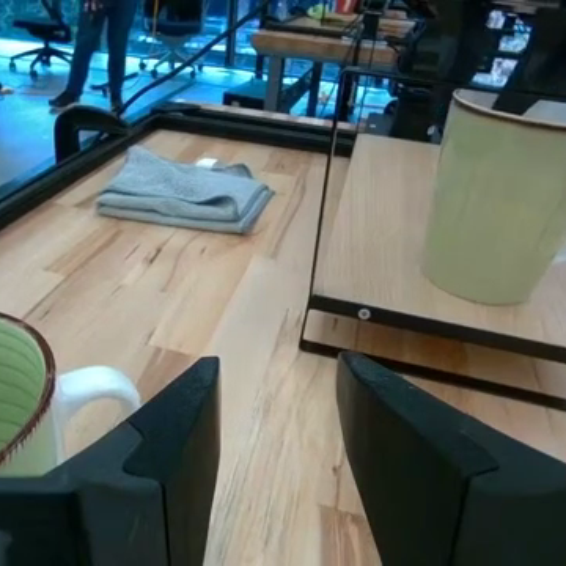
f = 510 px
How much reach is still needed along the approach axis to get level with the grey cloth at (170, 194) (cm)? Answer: about 41.9 cm
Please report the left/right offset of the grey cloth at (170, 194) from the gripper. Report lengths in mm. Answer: 72 mm left
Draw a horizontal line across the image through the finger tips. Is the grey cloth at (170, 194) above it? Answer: yes
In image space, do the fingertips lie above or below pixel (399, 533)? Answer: above
